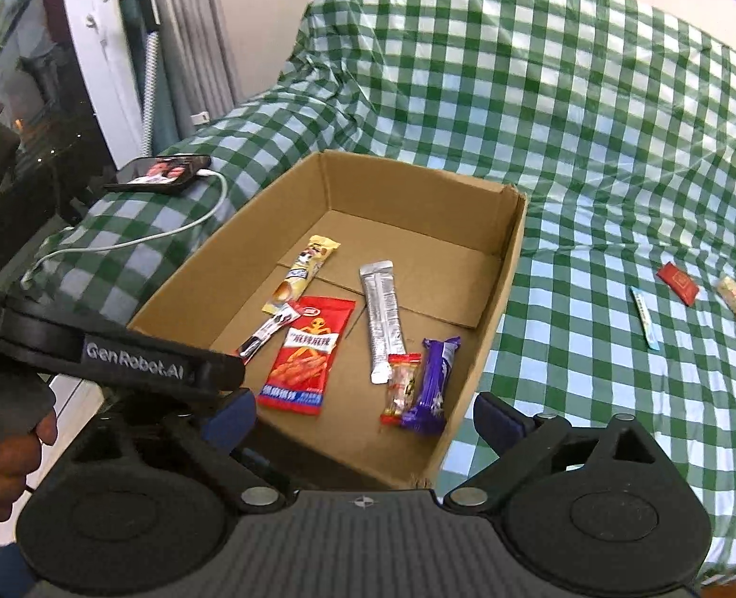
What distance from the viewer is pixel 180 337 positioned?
0.33 metres

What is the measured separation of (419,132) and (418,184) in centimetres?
29.5

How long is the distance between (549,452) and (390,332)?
0.955ft

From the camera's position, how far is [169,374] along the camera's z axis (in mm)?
123

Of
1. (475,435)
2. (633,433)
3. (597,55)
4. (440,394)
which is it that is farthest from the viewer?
(597,55)

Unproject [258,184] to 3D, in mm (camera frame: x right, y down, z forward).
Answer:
(-154, -162, 467)

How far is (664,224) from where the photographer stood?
486 mm

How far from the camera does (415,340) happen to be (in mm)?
368

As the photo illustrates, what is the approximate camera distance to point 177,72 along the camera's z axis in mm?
662

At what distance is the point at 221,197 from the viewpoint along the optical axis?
38.8cm

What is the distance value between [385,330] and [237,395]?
25.1cm

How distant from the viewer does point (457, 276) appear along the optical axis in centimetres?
42.4

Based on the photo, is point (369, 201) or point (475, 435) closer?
point (475, 435)

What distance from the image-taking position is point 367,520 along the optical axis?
5.0 centimetres

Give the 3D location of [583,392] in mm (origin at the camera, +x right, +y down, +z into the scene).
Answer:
(238, 101, 330)

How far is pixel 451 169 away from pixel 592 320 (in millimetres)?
392

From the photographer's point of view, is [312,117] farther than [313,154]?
Yes

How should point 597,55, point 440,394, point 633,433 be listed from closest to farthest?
point 633,433
point 440,394
point 597,55

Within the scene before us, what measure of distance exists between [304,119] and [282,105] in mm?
51

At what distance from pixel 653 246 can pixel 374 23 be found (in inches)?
26.60

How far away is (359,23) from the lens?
557 millimetres

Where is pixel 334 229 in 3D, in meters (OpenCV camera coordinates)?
(-0.048, -0.099, 0.498)

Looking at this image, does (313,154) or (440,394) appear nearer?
(440,394)
